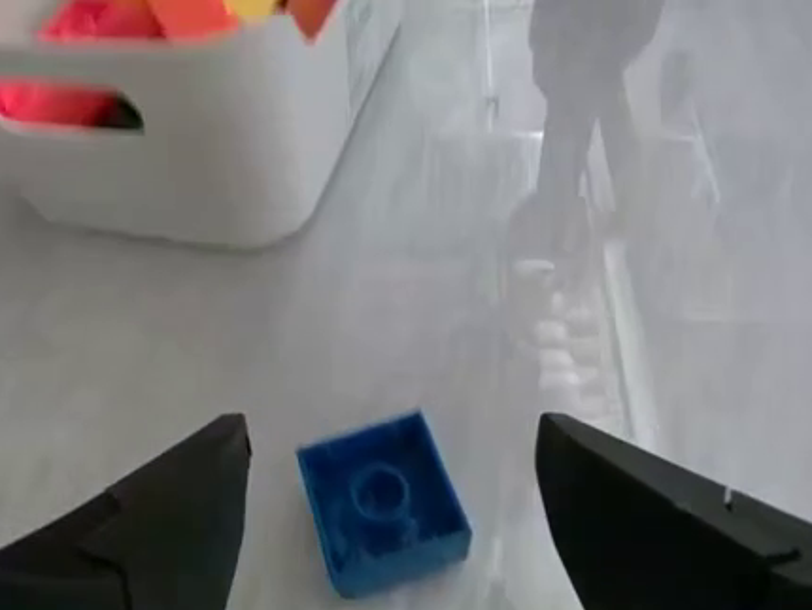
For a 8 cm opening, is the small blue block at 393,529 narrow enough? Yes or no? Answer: yes
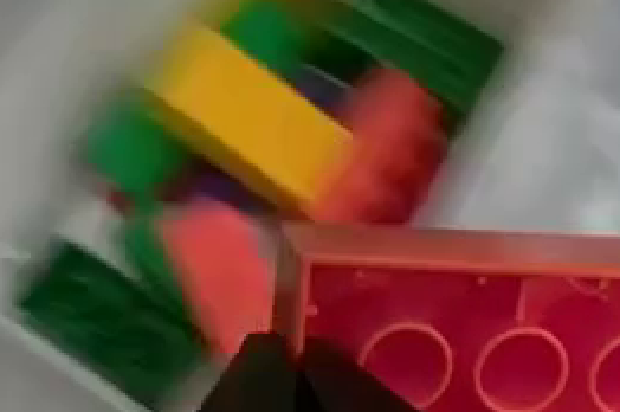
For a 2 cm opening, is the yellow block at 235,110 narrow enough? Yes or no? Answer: no
